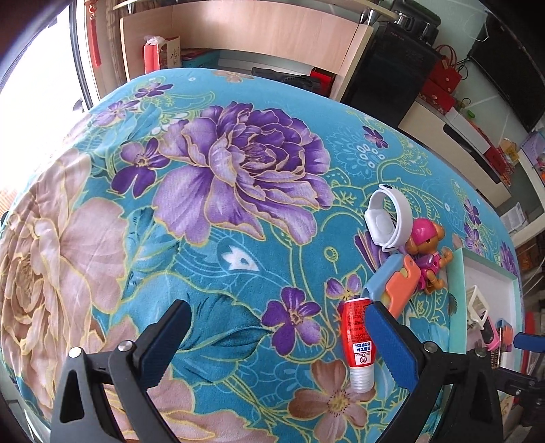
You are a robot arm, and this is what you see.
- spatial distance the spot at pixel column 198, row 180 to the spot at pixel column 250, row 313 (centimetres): 12
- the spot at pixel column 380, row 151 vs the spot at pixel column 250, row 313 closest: spot at pixel column 250, row 313
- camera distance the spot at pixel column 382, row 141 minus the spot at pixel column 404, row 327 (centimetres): 19
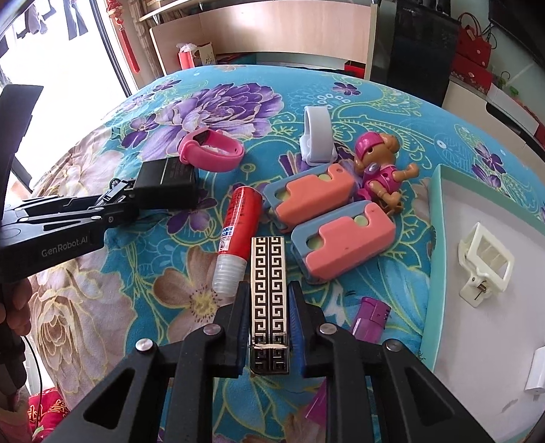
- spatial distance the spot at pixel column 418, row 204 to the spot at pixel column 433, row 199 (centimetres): 2
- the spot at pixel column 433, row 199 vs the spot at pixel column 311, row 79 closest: spot at pixel column 433, row 199
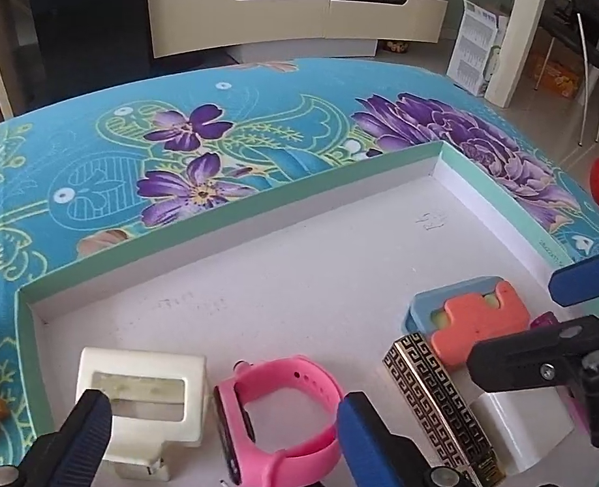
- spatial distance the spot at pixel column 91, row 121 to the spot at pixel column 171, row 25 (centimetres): 101
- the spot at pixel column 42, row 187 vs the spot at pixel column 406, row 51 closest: spot at pixel column 42, row 187
